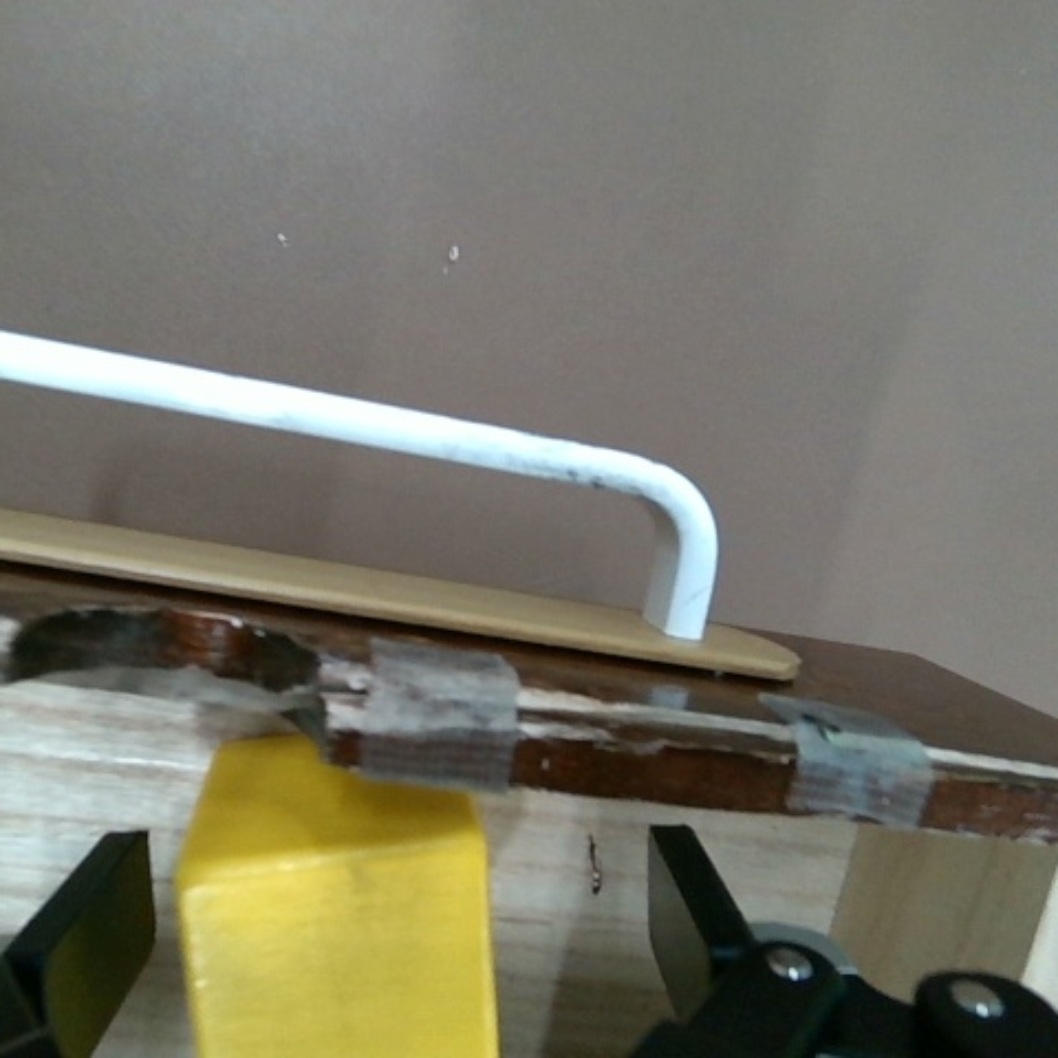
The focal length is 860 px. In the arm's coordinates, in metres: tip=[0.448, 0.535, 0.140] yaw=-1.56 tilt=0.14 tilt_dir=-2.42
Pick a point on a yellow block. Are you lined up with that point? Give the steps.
Yellow block: pixel (331, 887)
Where the gripper would land: (401, 842)
Gap right in the image ≈ -0.012 m
Gap up in the image ≈ 0.013 m, after correcting for the viewing angle (in raw pixels, the point is below the landing spot)
Image right, in the arm's axes = (cos(yaw), sin(yaw)) = (cos(-1.56), sin(-1.56)) = (0.011, -1.000)
Image up, in the arm's axes = (-sin(yaw), cos(yaw)) = (1.000, 0.011)
Move = gap right × image right + gap up × image up = -0.012 × (0.011, -1.000) + 0.013 × (1.000, 0.011) = (0.013, 0.012) m
New position = tip + move = (0.448, 0.535) + (0.013, 0.012) = (0.461, 0.547) m
Distance to move = √(0.013² + 0.012²) = 0.018 m
Lined up (within 0.02 m)? 0.018 < 0.02, so yes
